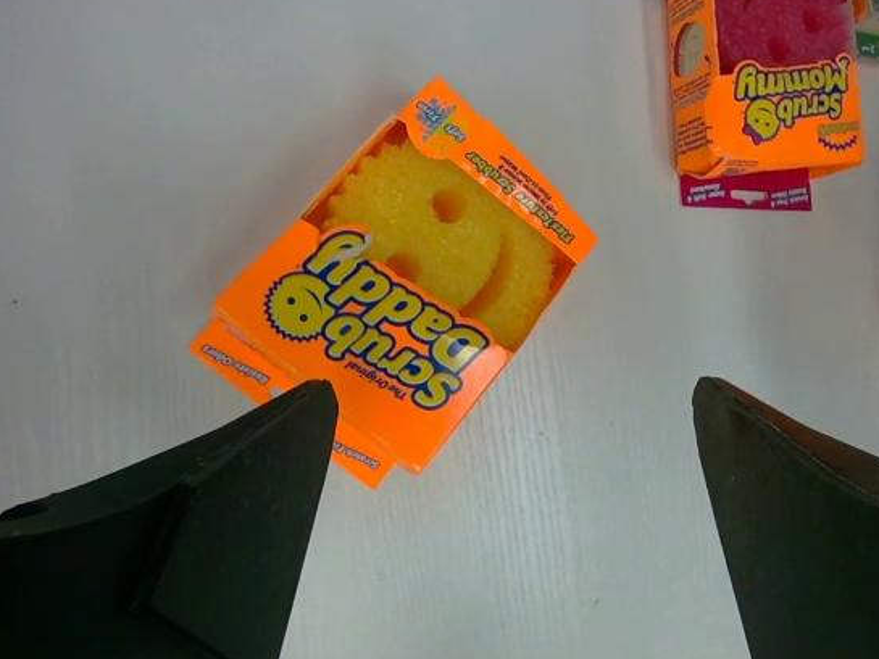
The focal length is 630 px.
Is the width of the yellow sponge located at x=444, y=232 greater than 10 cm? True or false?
false
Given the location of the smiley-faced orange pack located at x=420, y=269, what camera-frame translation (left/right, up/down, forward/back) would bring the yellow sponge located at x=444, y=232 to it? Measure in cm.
left 0.9, down 1.6, back 0.6
